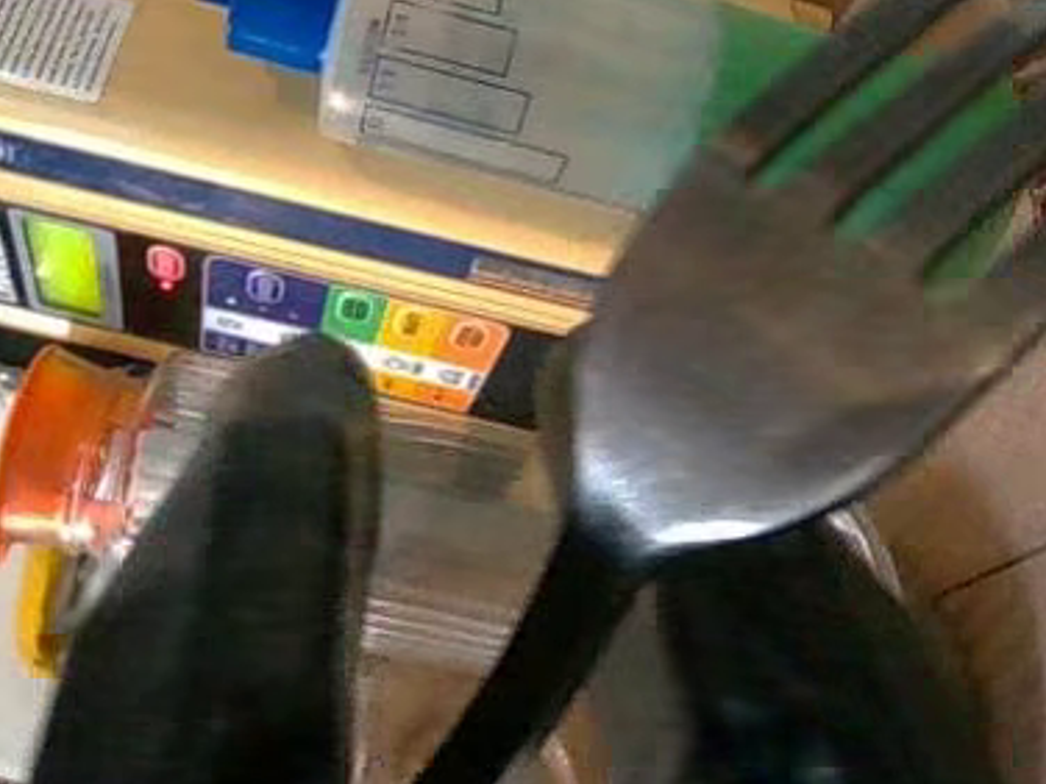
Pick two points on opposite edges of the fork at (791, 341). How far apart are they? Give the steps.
Real size ~ 2.5 cm
Opposite edges: (661, 202), (903, 460)
Apparent size = sqrt((903 - 661)**2 + (460 - 202)**2) = 354 px
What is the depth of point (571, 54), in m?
0.26
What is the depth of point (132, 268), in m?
0.36
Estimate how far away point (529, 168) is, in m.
0.27
